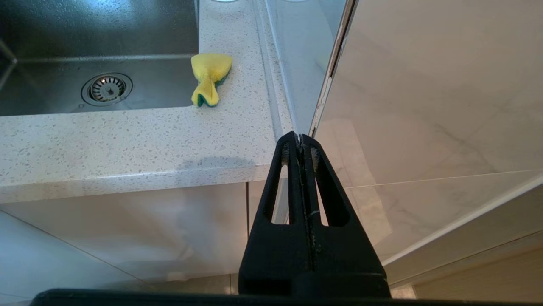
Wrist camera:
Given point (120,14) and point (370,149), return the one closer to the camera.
Going with point (370,149).

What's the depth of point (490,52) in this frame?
About 167 millimetres.

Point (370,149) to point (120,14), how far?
approx 649 millimetres

